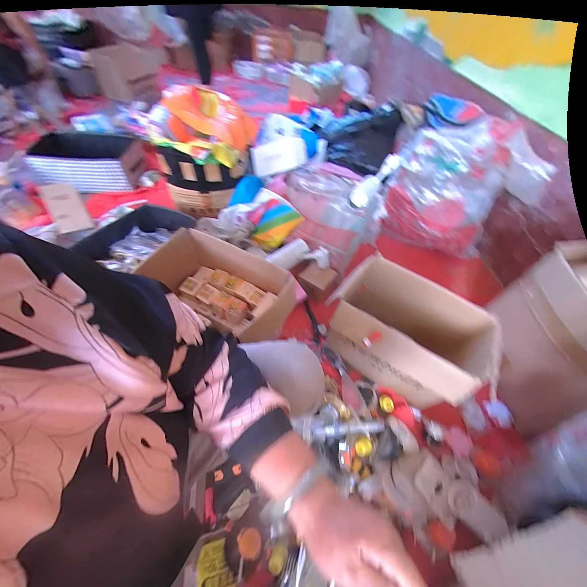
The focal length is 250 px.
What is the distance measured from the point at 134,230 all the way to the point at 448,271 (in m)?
1.379

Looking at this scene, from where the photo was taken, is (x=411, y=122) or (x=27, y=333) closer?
(x=27, y=333)

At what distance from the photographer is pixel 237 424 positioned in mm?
280

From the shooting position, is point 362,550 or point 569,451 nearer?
point 362,550

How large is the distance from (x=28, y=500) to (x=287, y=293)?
1.649ft

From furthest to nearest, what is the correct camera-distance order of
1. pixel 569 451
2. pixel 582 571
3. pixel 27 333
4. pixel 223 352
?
pixel 569 451
pixel 582 571
pixel 223 352
pixel 27 333

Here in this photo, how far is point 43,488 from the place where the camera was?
0.482 feet

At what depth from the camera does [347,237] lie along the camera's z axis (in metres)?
0.955

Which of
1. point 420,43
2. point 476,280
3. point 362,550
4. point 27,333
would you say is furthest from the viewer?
point 420,43

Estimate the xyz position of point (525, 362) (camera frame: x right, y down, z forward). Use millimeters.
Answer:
(730, 218, 785)

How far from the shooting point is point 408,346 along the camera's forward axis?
596 millimetres

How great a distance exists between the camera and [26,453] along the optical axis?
0.143m

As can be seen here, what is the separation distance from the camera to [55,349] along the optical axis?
0.490 ft

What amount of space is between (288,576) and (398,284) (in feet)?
2.447

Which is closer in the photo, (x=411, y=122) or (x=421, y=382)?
(x=421, y=382)

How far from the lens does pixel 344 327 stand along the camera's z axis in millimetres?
657

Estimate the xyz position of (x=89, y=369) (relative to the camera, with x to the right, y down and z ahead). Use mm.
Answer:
(-132, 49, 162)

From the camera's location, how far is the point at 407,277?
721 mm

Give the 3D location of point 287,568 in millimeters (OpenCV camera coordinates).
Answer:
(-13, 587, 531)

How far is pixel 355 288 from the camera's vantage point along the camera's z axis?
2.761ft

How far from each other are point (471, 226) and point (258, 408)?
46.37 inches

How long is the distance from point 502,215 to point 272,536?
4.689ft

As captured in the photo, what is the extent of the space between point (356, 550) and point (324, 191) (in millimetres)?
1037
